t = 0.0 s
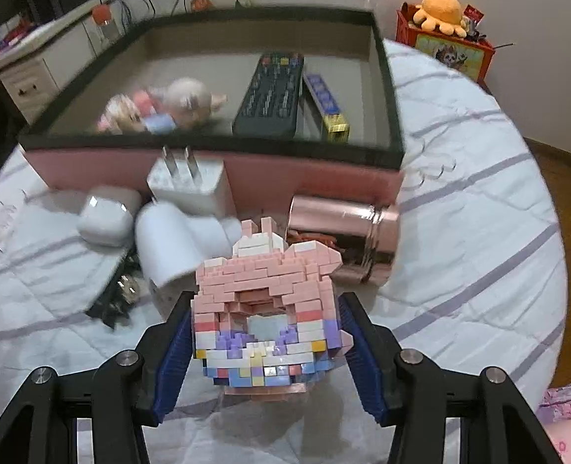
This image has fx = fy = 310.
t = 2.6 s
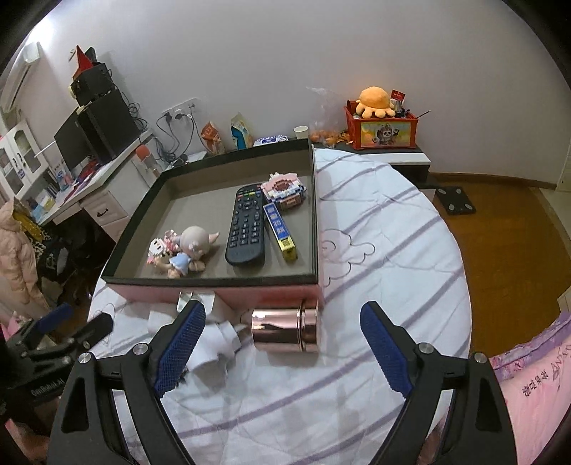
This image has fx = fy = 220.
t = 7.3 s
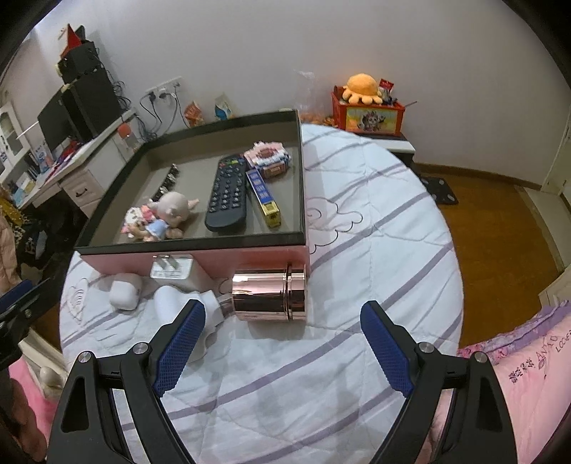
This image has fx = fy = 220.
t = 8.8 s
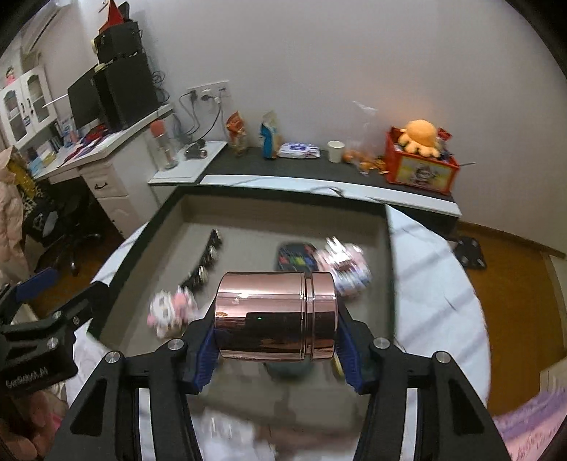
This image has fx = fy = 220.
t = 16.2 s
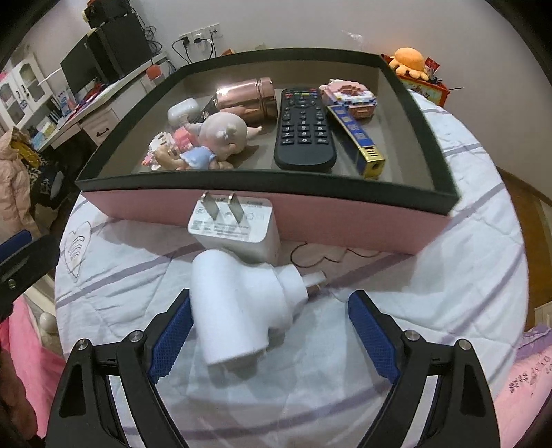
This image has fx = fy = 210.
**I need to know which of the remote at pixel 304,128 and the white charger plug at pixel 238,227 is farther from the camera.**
The remote

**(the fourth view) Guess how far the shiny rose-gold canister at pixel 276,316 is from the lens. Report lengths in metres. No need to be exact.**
Approx. 0.09 m

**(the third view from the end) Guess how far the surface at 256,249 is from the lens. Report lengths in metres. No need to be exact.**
Approx. 0.16 m

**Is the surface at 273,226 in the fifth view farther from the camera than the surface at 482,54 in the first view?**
No

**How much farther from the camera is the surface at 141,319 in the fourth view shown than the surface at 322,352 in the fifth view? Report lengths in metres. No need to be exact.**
0.11 m

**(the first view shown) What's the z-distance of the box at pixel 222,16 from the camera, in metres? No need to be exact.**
Approx. 0.28 m

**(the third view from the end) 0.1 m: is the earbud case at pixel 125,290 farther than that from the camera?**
Yes

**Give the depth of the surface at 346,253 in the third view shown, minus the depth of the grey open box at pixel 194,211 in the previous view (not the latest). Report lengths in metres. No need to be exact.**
-0.11 m

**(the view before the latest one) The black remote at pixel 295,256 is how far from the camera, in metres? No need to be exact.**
Approx. 0.25 m

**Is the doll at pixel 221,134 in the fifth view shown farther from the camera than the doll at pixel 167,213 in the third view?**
No

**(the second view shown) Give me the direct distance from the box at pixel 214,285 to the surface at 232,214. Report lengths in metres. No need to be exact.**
Approx. 0.15 m

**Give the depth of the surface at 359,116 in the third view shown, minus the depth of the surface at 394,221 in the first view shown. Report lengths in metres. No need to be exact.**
0.69 m

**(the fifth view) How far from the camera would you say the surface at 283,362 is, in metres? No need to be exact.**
Approx. 0.10 m

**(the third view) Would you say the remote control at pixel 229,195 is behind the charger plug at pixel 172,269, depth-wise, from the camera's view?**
Yes

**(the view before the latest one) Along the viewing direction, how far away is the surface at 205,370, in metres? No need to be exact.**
Approx. 0.07 m

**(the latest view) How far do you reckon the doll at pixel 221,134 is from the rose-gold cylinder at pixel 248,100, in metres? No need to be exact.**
Approx. 0.06 m

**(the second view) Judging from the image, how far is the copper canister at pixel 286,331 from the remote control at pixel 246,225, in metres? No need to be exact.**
Approx. 0.15 m

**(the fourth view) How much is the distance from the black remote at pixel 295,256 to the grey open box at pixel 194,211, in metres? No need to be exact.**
Approx. 0.17 m

